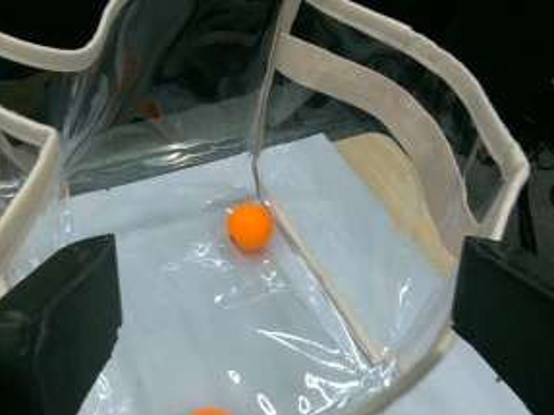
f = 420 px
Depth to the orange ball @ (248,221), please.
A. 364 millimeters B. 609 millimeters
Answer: A. 364 millimeters
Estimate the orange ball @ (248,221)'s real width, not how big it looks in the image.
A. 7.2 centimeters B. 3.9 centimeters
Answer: B. 3.9 centimeters
